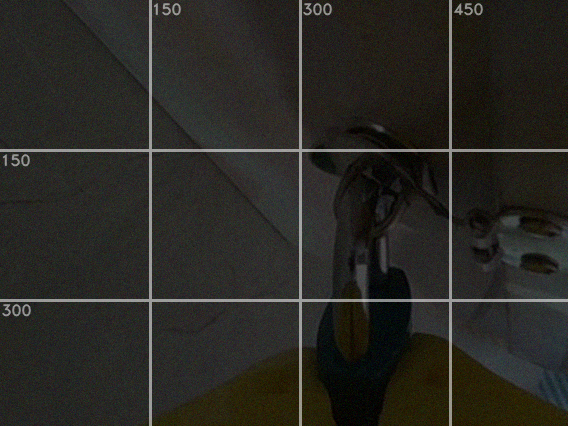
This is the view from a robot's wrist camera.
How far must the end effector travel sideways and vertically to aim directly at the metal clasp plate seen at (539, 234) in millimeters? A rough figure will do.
Aligning the claw with the metal clasp plate seen at (539, 234) in the gripper's own frame takes 20 mm to the right and 28 mm up.

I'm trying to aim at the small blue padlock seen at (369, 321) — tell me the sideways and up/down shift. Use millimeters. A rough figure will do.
The planar move that aligns the end effector with the small blue padlock seen at (369, 321) is 1 mm to the right and 16 mm up.

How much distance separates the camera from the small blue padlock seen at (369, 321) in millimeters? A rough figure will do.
The estimated depth of the small blue padlock seen at (369, 321) from the camera is 81 mm.

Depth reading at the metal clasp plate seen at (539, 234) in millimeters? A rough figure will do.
Along the camera's viewing axis, the metal clasp plate seen at (539, 234) is 76 mm out.

